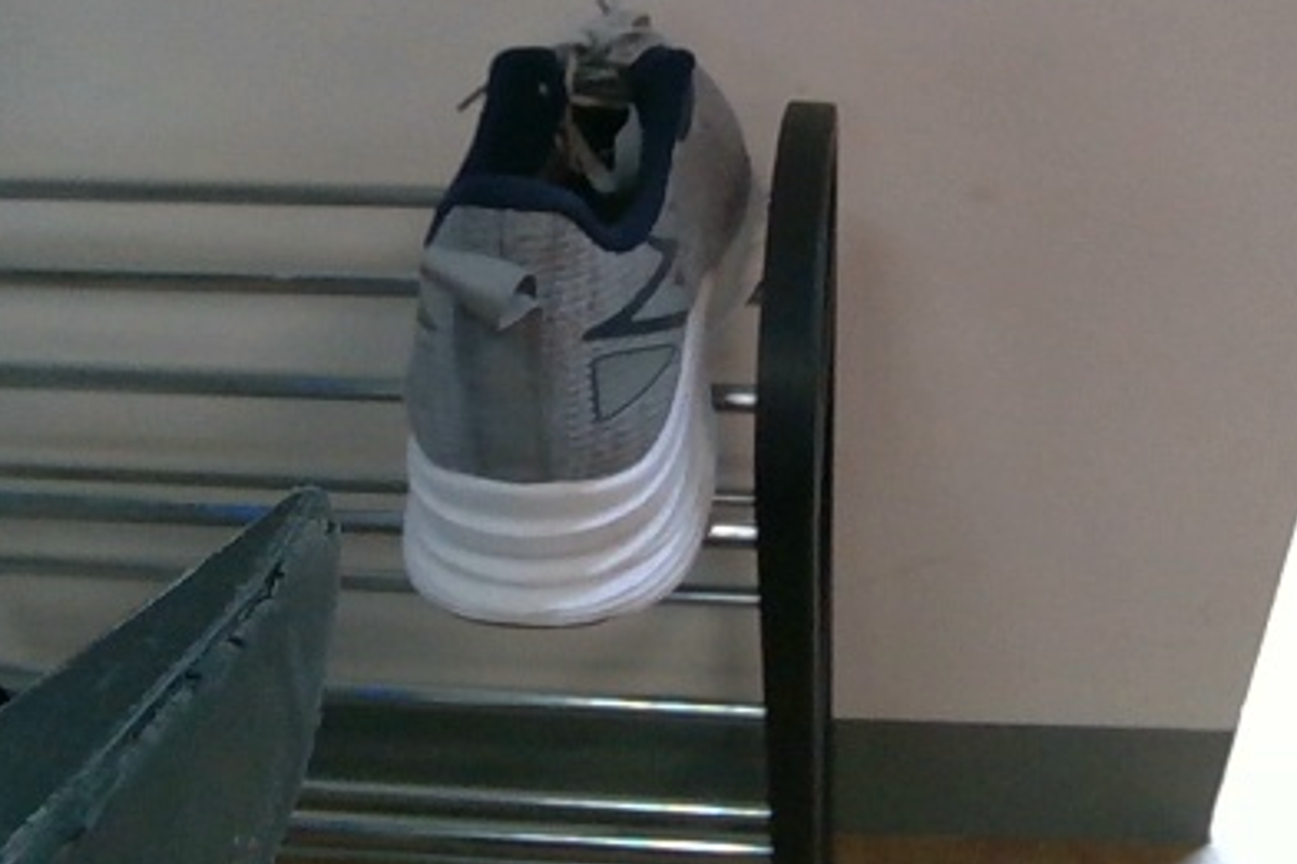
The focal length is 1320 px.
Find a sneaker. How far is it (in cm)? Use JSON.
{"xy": [613, 451], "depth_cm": 34.1}
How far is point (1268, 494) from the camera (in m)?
0.629
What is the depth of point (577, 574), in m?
0.345
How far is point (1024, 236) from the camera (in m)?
0.552
